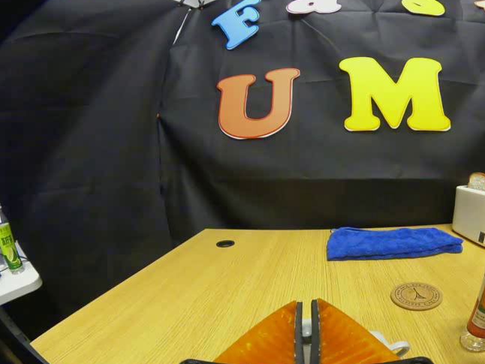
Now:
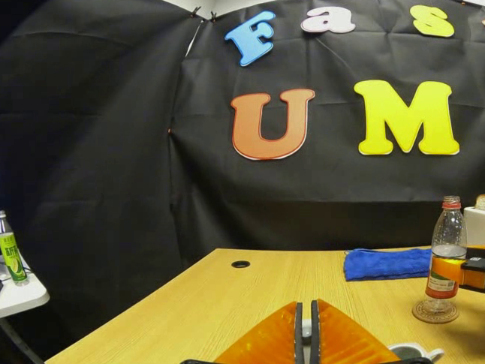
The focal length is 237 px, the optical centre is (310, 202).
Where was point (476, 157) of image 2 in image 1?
[468, 134]
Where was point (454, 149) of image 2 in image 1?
[445, 125]
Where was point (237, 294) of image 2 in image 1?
[217, 273]
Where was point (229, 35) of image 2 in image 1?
[216, 21]
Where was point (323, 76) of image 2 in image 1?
[309, 55]
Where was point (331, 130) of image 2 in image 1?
[316, 108]
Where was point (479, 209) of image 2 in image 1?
[472, 188]
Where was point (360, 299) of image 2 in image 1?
[338, 279]
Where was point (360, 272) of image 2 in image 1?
[342, 251]
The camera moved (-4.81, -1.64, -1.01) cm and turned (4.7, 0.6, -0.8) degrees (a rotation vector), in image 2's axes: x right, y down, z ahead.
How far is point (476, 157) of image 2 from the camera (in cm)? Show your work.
Match in image 1: (468, 134)
Lens distortion: too large to triangulate
Depth by eye ≈ 60.6 cm
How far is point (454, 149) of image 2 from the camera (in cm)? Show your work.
Match in image 1: (445, 125)
Lens distortion: too large to triangulate
Depth by eye ≈ 62.0 cm
